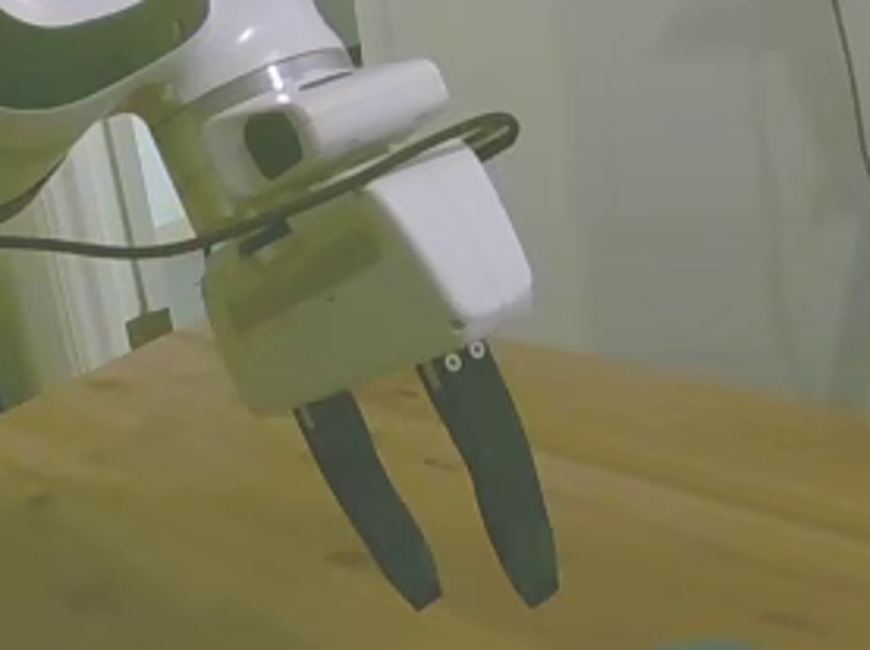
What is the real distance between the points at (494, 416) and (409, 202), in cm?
9.3
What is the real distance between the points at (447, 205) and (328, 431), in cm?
15.4
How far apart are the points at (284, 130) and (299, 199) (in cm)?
3.0
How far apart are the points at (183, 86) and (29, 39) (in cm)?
7.5
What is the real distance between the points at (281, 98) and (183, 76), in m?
0.039
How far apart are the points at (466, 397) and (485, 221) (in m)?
0.068
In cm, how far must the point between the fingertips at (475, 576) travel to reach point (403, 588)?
4.2
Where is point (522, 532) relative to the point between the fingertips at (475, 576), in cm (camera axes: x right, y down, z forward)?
1.7, -3.0, -4.0
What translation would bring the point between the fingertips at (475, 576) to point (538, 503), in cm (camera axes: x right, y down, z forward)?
2.3, -3.9, -3.4
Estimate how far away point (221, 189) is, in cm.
47.4
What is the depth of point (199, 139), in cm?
47.6
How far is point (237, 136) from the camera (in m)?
0.463
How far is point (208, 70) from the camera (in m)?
0.473
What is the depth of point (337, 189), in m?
0.439
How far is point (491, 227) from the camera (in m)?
0.434
